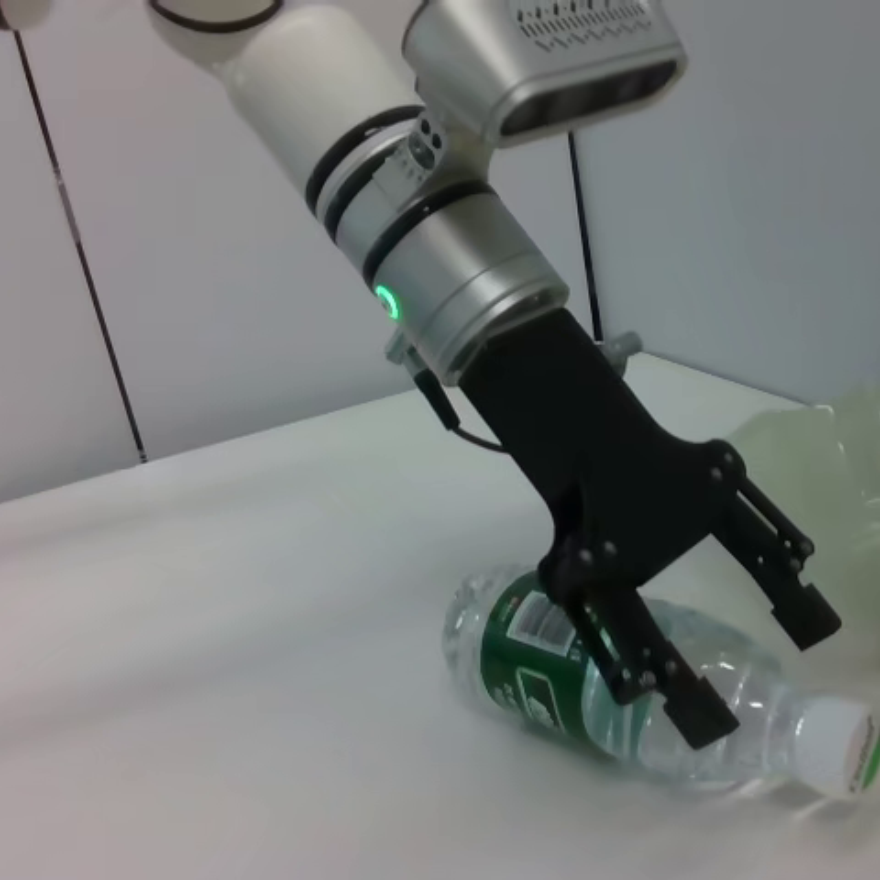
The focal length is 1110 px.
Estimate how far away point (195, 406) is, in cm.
91.4
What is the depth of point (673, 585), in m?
0.563
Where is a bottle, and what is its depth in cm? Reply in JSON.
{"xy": [516, 659], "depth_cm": 43.6}
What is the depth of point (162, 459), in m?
0.916
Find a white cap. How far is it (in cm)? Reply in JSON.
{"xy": [836, 752], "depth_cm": 36.3}
